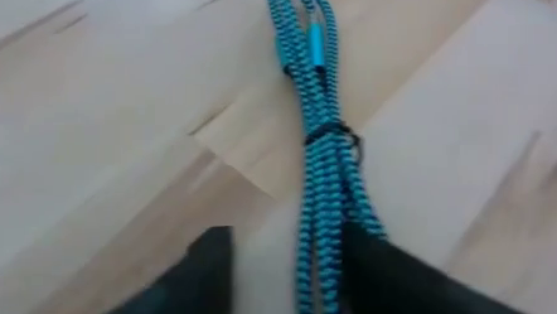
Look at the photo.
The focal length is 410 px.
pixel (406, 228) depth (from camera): 8.7 cm
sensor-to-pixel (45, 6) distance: 13.0 cm
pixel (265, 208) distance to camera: 8.9 cm
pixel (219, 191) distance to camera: 9.1 cm
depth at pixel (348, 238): 8.7 cm
